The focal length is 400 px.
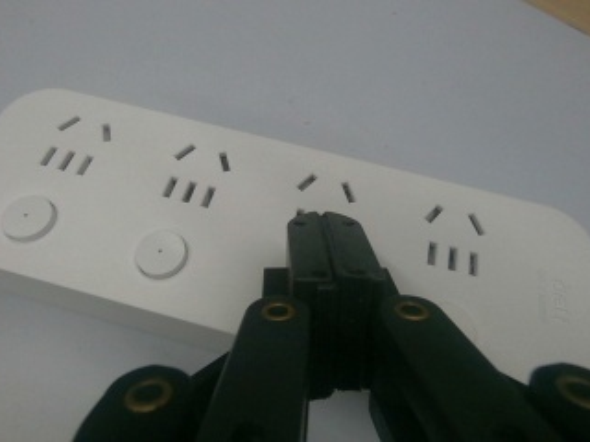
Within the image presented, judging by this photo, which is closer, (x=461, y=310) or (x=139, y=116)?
(x=461, y=310)

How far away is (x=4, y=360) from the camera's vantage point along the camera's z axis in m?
0.125

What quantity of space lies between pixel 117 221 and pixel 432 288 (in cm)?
9.5

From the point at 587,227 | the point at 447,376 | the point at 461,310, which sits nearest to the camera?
the point at 447,376

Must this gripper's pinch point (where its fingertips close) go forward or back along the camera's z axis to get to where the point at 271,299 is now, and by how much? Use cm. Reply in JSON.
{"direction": "back", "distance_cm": 3.9}

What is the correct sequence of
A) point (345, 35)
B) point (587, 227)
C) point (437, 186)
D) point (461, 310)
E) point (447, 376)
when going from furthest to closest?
point (345, 35) > point (587, 227) > point (437, 186) > point (461, 310) > point (447, 376)

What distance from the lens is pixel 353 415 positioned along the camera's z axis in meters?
0.123

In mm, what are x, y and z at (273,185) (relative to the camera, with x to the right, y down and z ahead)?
(-7, -12, 129)

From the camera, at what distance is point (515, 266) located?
12.3 cm

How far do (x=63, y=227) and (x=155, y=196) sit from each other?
0.028 m

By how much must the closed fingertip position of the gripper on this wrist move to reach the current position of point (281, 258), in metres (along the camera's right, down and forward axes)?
(-0.008, 0.005, 0.004)

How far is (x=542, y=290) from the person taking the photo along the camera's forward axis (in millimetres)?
120

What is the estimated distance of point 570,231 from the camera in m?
0.131

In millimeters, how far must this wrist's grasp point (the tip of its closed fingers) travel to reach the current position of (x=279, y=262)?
11

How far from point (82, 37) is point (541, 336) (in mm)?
230

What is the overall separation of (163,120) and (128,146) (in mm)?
15

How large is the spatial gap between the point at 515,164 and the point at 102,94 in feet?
0.623

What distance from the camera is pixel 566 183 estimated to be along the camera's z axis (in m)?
0.181

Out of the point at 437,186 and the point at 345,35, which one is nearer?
the point at 437,186

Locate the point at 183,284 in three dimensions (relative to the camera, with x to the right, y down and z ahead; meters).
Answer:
(-0.031, 0.018, 0.111)

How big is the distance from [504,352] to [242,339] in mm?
83

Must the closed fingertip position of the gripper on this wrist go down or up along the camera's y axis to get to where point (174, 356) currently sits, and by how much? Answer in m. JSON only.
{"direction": "down", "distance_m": 0.038}

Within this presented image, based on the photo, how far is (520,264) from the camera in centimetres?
12.3

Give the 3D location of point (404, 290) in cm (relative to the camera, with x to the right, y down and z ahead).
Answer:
(3.1, 2.0, 11.6)

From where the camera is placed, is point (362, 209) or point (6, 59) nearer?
point (362, 209)

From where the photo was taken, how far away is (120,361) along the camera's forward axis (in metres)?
0.128

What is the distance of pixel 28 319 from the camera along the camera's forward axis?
0.431ft
